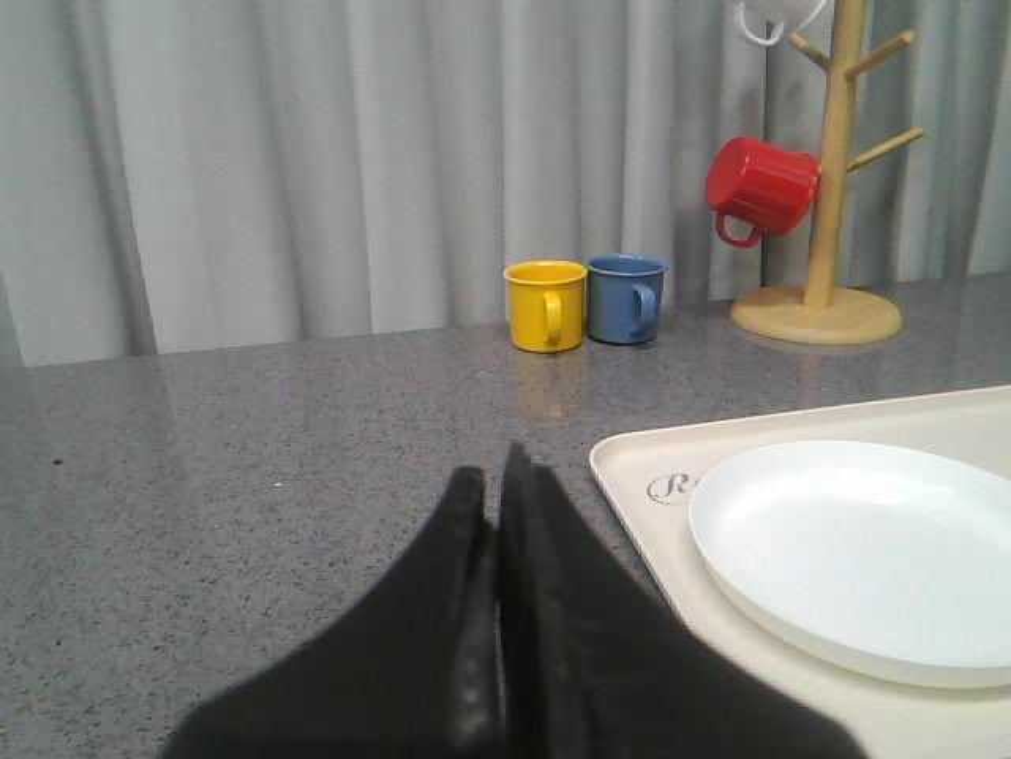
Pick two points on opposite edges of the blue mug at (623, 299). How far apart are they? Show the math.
Actual size ≈ 6.7 cm
Edges: (588, 293), (659, 305)
Apparent size = √((659 − 588)² + (305 − 293)²) = 72 px
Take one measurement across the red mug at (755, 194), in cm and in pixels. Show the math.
Actual size ≈ 9.2 cm
Edges: (706, 181), (807, 209)
Apparent size = √((807 − 706)² + (209 − 181)²) = 105 px
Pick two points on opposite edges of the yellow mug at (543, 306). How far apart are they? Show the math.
Actual size ≈ 6.5 cm
Edges: (511, 306), (583, 306)
Apparent size = 583 − 511 = 72 px
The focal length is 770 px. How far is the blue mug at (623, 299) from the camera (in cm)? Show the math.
Distance = focal length × actual size / apparent size = 770 × 6.7 / 72 = 71.7 cm
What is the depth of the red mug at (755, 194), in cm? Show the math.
Distance = focal length × actual size / apparent size = 770 × 9.2 / 105 = 67.5 cm
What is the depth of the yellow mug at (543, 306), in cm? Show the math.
Distance = focal length × actual size / apparent size = 770 × 6.5 / 72 = 69.5 cm
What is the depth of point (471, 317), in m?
0.790
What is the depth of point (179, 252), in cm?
70.4
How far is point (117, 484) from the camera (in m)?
0.501
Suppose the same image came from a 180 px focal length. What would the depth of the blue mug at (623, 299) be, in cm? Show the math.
Distance = focal length × actual size / apparent size = 180 × 6.7 / 72 = 16.8 cm
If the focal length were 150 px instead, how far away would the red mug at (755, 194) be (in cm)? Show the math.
Distance = focal length × actual size / apparent size = 150 × 9.2 / 105 = 13.1 cm
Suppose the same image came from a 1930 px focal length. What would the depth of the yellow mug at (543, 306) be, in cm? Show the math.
Distance = focal length × actual size / apparent size = 1930 × 6.5 / 72 = 174.2 cm
